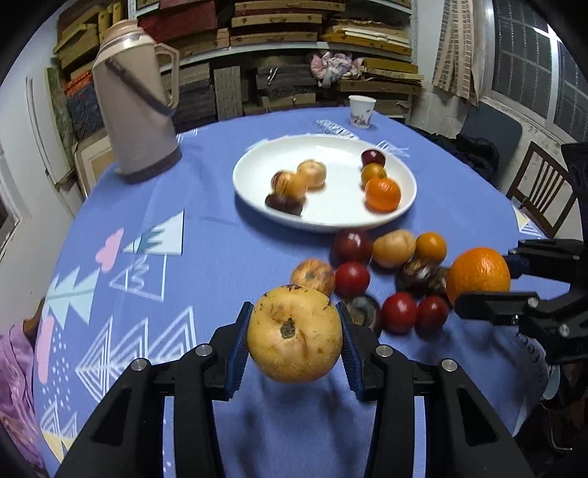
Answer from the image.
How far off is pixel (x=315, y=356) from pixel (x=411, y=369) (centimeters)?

4 centimeters

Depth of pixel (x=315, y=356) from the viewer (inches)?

3 inches

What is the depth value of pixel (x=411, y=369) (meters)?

0.06 meters

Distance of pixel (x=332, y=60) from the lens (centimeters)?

104 centimeters

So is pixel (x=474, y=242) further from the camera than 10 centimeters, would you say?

yes

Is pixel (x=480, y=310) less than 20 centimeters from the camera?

yes

